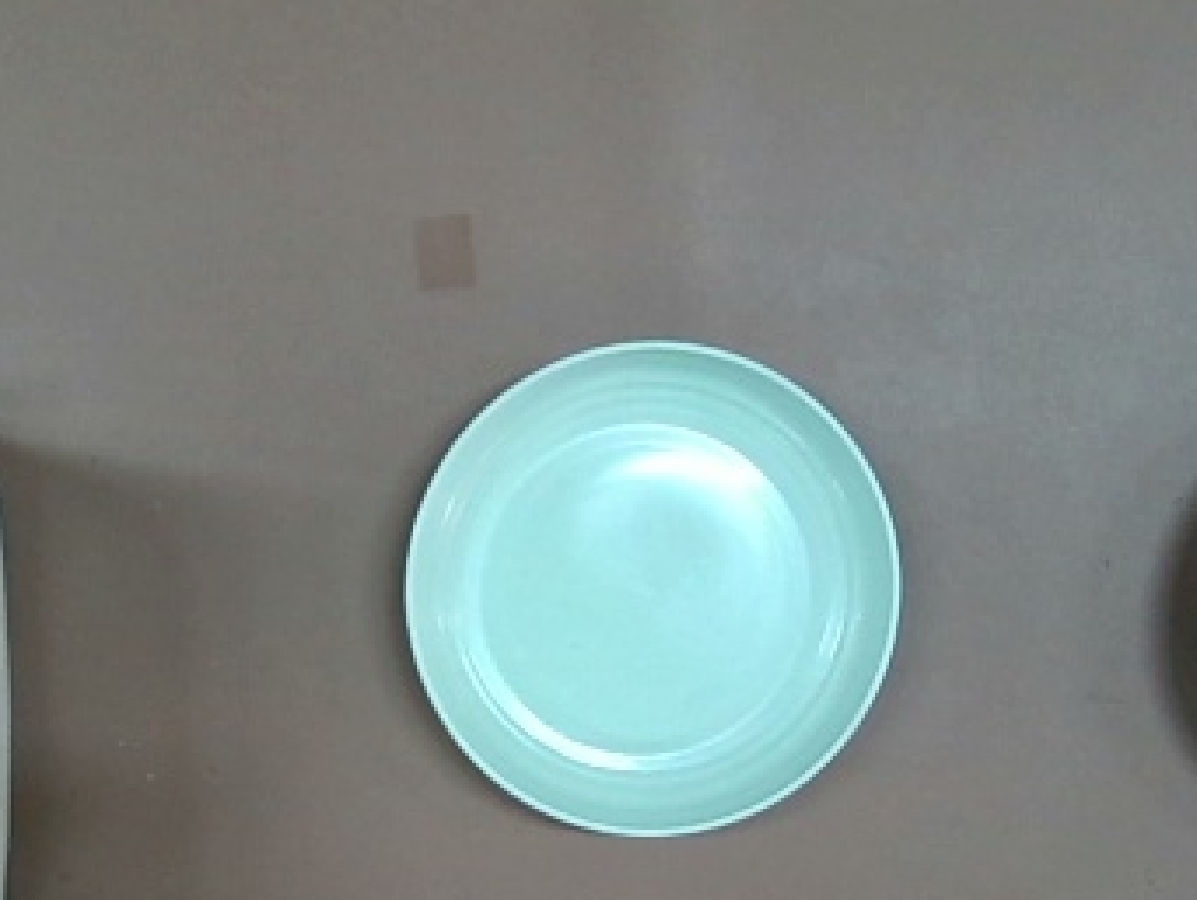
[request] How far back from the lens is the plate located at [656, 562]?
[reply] It's about 56.1 cm away.
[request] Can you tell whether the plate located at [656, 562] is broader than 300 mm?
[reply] no
